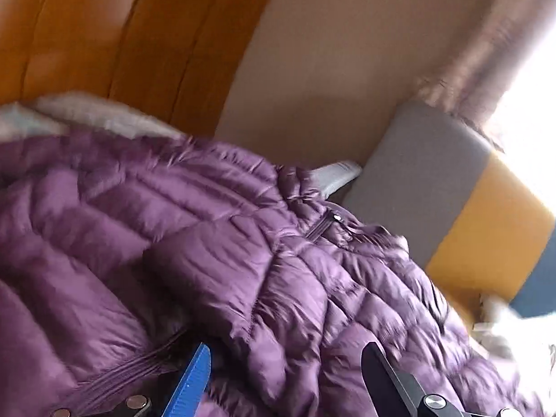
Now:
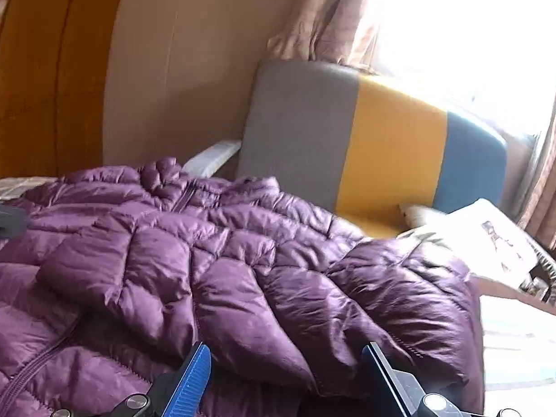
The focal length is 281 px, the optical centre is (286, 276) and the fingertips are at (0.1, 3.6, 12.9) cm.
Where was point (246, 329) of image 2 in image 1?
out of view
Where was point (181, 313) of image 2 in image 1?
[306, 377]
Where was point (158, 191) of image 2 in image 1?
[295, 206]
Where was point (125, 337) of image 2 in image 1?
[241, 384]
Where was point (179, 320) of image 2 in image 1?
[302, 384]
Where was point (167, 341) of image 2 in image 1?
[285, 405]
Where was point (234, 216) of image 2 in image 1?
[368, 272]
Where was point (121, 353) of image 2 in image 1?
[234, 403]
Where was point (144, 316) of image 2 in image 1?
[267, 368]
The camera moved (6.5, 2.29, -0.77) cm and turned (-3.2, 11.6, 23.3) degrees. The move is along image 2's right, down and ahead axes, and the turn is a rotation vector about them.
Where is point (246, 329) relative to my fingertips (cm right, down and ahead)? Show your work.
Match in image 1: out of view, so can't triangulate
Depth ≈ 14.7 cm
Right of the camera = (x - centre x) · depth / focal length = (246 - 286) · 14.7 / 281 = -2.1 cm
Down from the camera = (y - centre y) · depth / focal length = (329 - 276) · 14.7 / 281 = 2.8 cm
From the fingertips = (right, down, depth) - fingertips = (-2.1, 2.8, 14.7) - (0.1, 3.6, 12.9) = (-2.2, -0.8, 1.8) cm
Between the fingers? no
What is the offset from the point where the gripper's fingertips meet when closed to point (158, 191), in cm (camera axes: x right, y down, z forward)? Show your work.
Match in image 1: (295, 206)
Lens distortion: too large to triangulate
Depth ≈ 30.1 cm
Right of the camera ≈ -15.3 cm
Down from the camera ≈ -10.2 cm
From the fingertips = (right, down, depth) - fingertips = (-15.3, -10.2, 30.1) - (0.1, 3.6, 12.9) = (-15.4, -13.8, 17.2) cm
Between the fingers? no
